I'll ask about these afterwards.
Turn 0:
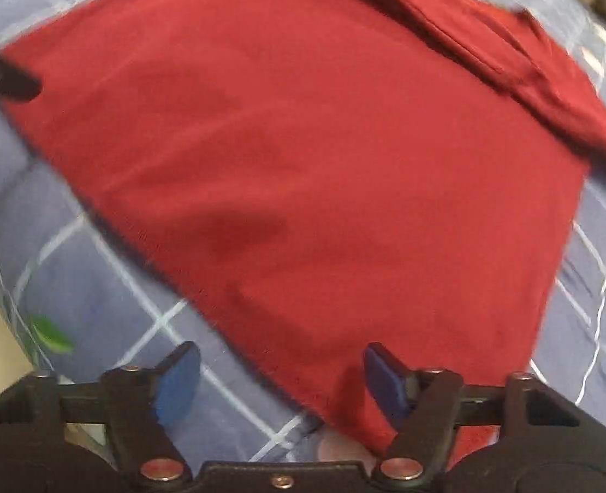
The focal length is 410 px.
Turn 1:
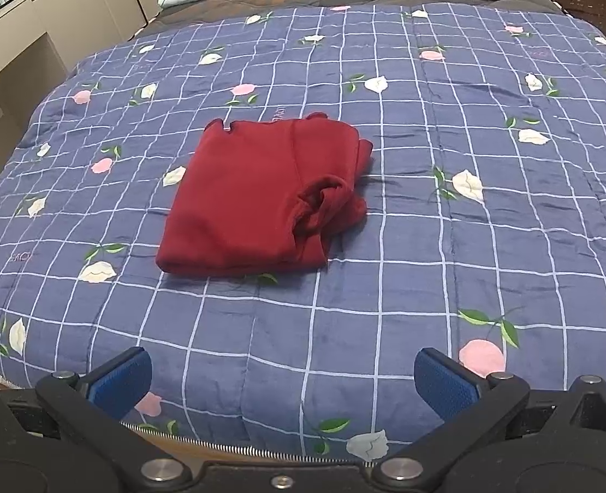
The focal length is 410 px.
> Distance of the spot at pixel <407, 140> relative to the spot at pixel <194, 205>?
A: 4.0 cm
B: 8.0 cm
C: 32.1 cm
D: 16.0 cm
C
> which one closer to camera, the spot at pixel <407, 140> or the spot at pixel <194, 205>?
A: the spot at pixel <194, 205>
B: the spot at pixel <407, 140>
A
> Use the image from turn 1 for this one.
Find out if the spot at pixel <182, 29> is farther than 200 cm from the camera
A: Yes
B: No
B
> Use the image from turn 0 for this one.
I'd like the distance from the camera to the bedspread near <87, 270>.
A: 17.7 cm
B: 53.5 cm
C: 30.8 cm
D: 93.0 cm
A
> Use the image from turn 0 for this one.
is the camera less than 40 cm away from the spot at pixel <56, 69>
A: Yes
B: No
A
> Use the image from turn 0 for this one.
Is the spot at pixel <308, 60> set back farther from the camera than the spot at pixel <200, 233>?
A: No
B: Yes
B
